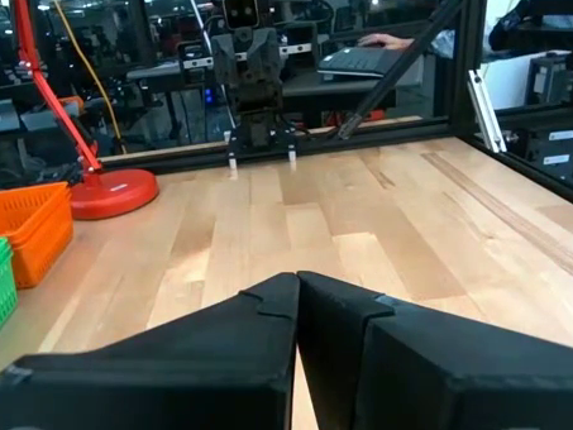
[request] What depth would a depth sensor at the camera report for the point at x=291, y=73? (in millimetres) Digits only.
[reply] 1161
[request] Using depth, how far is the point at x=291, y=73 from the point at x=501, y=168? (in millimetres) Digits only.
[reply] 705
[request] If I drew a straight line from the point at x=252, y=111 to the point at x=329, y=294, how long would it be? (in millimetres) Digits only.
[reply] 668
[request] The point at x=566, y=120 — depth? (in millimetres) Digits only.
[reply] 794
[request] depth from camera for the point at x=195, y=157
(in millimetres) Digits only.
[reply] 789
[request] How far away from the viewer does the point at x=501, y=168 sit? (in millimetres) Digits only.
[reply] 615
